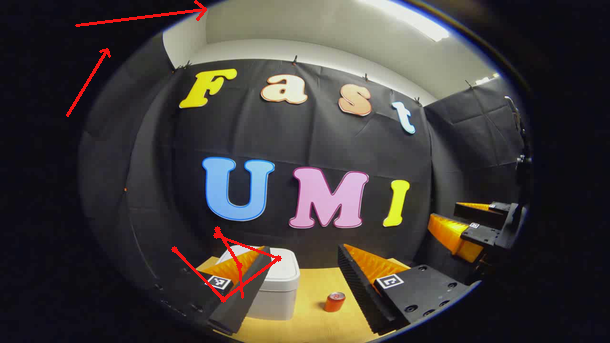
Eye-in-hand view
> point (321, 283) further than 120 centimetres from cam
no
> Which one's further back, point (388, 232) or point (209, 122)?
point (388, 232)
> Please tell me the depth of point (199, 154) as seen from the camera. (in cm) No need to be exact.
56
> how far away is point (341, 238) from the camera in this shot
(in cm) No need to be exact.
69
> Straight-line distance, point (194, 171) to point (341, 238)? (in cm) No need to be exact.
79
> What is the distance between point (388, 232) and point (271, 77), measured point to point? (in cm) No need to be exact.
118
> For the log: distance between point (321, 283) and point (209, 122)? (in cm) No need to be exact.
102
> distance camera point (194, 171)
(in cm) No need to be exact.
56
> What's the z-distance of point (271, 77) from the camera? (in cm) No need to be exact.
64
